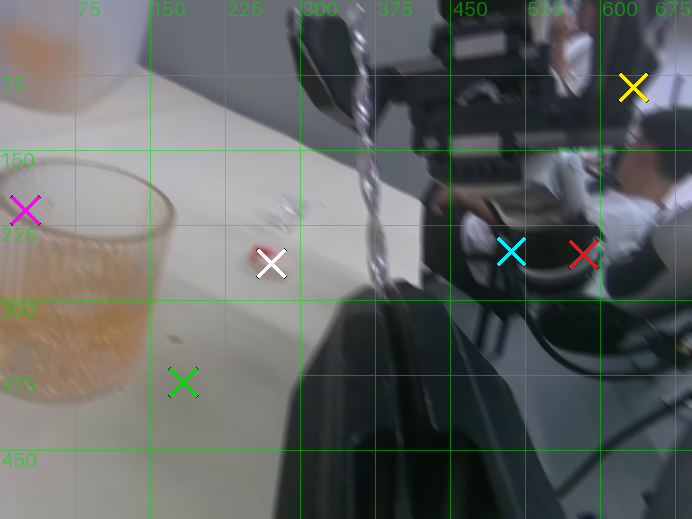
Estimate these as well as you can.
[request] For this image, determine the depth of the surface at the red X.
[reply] Approximately 30.2 centimeters.
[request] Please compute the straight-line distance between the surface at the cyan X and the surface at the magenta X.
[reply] Approximately 29.8 centimeters.
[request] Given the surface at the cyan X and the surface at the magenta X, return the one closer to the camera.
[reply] The surface at the magenta X.
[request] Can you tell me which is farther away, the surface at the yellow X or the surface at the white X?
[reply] The surface at the white X.
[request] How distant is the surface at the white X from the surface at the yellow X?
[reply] Approximately 27.7 centimeters.
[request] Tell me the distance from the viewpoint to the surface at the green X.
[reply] Approximately 23.6 centimeters.
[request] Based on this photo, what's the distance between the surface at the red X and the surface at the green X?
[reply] Approximately 27.7 centimeters.
